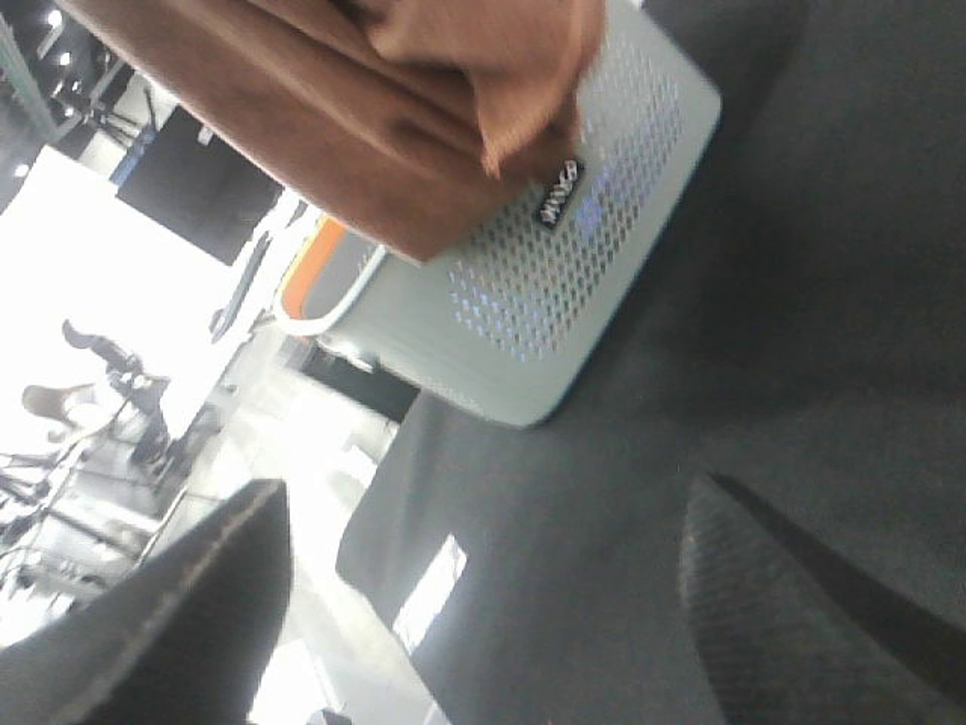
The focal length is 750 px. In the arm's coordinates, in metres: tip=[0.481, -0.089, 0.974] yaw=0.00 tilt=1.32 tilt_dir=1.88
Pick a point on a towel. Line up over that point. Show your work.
Towel: pixel (411, 114)
Spot straight below the gripper: below the picture
Gap right in the picture ≈ -0.083 m
Gap up in the picture ≈ 0.298 m
Picture right, in the arm's axes = (cos(yaw), sin(yaw)) = (cos(0.00), sin(0.00)) = (1.000, 0.000)
Picture up, in the arm's axes = (-sin(yaw), cos(yaw)) = (0.000, 1.000)
Move = gap right × picture right + gap up × picture up = -0.083 × (1.000, 0.000) + 0.298 × (0.000, 1.000) = (-0.083, 0.298) m
Goal = tip + move = (0.481, -0.089) + (-0.083, 0.298) = (0.398, 0.209) m
Distance to move = √((-0.083)² + 0.298²) = 0.309 m
Lined up before the move (within 0.02 m)? 0.309 ≥ 0.02, so no
